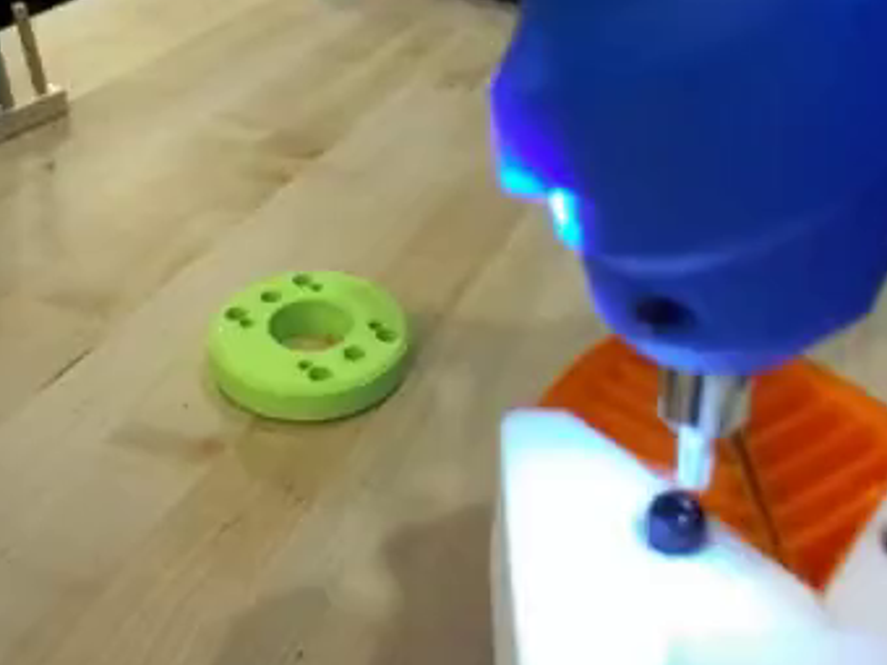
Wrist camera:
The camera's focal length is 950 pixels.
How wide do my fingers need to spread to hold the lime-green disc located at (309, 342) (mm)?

85 mm

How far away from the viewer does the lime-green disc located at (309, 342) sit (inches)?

17.1 in

